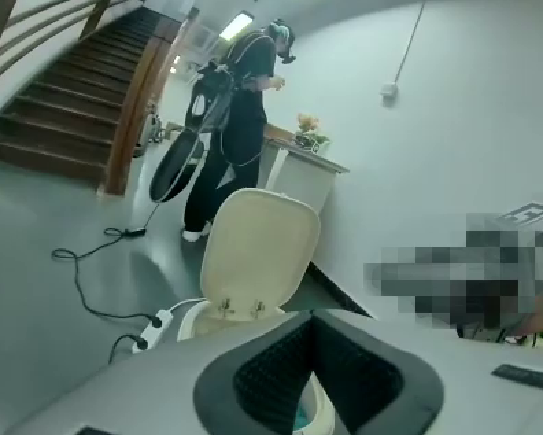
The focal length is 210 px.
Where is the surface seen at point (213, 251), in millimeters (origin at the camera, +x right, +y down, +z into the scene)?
(-100, 58, 355)

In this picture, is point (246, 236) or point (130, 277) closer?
point (246, 236)

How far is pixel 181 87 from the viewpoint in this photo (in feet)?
13.967

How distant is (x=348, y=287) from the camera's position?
47.06 inches

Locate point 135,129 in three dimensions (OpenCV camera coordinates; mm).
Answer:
(-1028, -618, 1367)

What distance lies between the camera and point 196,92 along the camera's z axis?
3.679 ft

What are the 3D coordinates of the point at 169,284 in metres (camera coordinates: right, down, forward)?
(-0.493, 0.320, 0.958)

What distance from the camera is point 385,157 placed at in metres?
1.057

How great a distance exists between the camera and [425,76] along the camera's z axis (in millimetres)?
839

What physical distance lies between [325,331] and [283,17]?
145.76 inches

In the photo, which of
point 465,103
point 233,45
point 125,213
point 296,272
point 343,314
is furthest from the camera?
point 125,213

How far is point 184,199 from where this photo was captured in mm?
1960

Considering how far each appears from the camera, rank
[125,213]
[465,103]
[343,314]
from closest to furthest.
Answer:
[343,314] → [465,103] → [125,213]

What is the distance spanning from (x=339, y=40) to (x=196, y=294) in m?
2.303

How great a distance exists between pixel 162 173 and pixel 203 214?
36.8 cm

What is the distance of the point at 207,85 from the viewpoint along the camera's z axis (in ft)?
3.383

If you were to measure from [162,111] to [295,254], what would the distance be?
5.306 meters

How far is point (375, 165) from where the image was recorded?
1.118 m

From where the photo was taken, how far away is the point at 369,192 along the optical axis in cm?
113.6

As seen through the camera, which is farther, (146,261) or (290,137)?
(290,137)

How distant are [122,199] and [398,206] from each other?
190.3cm

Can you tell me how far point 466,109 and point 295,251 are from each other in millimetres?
1127
